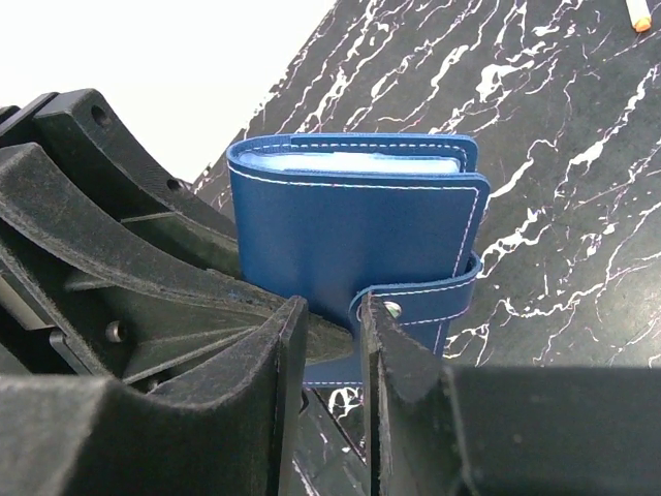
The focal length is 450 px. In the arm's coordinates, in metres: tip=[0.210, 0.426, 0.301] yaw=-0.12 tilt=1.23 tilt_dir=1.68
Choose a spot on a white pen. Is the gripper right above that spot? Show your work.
White pen: at (641, 23)
Spot straight below the gripper: (338, 307)
Error right in the image ≈ 0.135 m
Error up in the image ≈ 0.267 m
Image right, in the arm's axes = (cos(yaw), sin(yaw)) = (cos(-0.12), sin(-0.12)) = (0.993, -0.120)
Image up, in the arm's axes = (-sin(yaw), cos(yaw)) = (0.120, 0.993)
Move = error right · image right + error up · image up = 0.135 · (0.993, -0.120) + 0.267 · (0.120, 0.993) = (0.166, 0.249) m
Goal = tip + move = (0.210, 0.426) + (0.166, 0.249) = (0.376, 0.675) m
Distance to move = √(0.166² + 0.249²) = 0.299 m
Lined up (within 0.02 m)? 0.299 ≥ 0.02, so no
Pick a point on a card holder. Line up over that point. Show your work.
Card holder: at (358, 206)
Spot straight below the gripper: (338, 307)
Error right in the image ≈ 0.023 m
Error up in the image ≈ 0.023 m
Image right, in the arm's axes = (cos(yaw), sin(yaw)) = (cos(-0.12), sin(-0.12)) = (0.993, -0.120)
Image up, in the arm's axes = (-sin(yaw), cos(yaw)) = (0.120, 0.993)
Move = error right · image right + error up · image up = 0.023 · (0.993, -0.120) + 0.023 · (0.120, 0.993) = (0.026, 0.020) m
Goal = tip + move = (0.210, 0.426) + (0.026, 0.020) = (0.236, 0.446) m
Distance to move = √(0.026² + 0.020²) = 0.033 m
Lined up before moving (within 0.02 m)? 0.033 ≥ 0.02, so no
